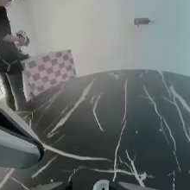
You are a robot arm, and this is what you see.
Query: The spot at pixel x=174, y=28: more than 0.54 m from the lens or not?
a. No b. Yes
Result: b
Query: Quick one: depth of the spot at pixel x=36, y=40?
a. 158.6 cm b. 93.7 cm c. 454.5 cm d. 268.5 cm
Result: d
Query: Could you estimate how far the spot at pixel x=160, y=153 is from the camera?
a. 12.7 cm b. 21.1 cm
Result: b
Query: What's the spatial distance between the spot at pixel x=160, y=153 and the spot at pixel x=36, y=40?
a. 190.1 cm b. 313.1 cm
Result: b
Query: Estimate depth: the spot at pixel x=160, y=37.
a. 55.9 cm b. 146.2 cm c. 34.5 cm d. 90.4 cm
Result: b
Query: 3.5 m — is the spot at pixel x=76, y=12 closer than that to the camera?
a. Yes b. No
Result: a
